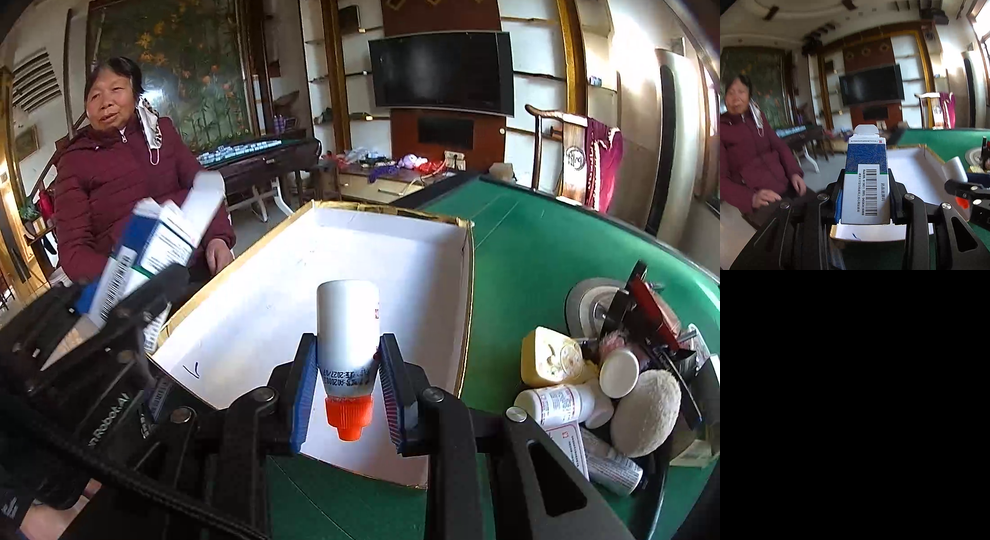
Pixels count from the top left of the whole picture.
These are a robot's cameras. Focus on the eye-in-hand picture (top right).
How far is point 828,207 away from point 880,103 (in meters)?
2.260

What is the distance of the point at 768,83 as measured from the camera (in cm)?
231.1

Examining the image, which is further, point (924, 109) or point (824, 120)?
point (824, 120)

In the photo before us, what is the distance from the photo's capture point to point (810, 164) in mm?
2158

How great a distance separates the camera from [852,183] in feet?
0.291

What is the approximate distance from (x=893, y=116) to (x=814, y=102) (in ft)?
5.854

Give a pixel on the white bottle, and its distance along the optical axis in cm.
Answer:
(955,169), 10.0 cm

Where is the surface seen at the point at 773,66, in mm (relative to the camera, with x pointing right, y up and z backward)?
(-2072, 1731, -2361)

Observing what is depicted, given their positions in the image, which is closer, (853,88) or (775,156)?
(775,156)

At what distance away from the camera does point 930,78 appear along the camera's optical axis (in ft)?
5.610

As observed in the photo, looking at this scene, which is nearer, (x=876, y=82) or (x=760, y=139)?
(x=760, y=139)

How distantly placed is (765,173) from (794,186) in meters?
0.151

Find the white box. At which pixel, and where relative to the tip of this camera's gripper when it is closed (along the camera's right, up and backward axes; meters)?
[910, 166], offset (0.136, -0.042, -0.181)

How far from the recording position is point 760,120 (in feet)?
1.701

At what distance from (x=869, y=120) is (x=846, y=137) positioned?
0.571m

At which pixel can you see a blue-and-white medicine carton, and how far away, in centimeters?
(866, 179), 8.9 centimeters

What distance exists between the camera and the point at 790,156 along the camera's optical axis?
2.037 ft

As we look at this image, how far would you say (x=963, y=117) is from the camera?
155.6 centimetres

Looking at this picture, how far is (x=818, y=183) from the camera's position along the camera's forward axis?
1.551 m

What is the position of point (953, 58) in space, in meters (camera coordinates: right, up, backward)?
(1.523, 1.267, -1.293)
